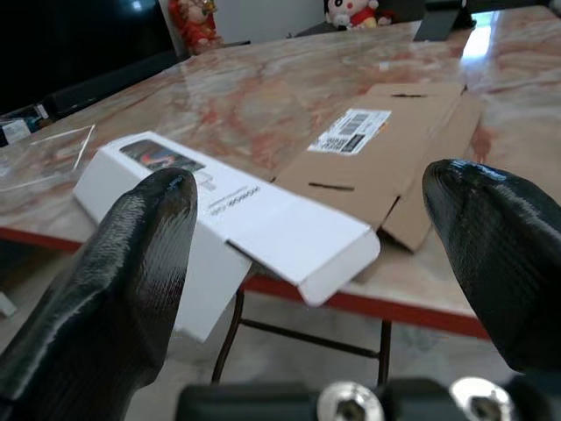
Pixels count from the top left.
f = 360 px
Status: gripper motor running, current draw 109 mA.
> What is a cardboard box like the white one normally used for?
It is normally used to package and protect a product.
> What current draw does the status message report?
109 mA
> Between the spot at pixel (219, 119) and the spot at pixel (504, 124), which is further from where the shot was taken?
I'd go with the spot at pixel (219, 119).
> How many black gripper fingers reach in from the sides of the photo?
Two
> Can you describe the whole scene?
A gripper with black fingers is facing a marble-patterned table with a reddish edge. A white box with a picture on it sticks out over the table's edge, next to a piece of brown cardboard with a white label. A dark screen and some colourful figures are in the background.
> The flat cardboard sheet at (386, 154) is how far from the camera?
The depth is 27.8 cm.
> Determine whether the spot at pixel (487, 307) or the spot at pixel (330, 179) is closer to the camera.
The spot at pixel (487, 307) is closer to the camera.
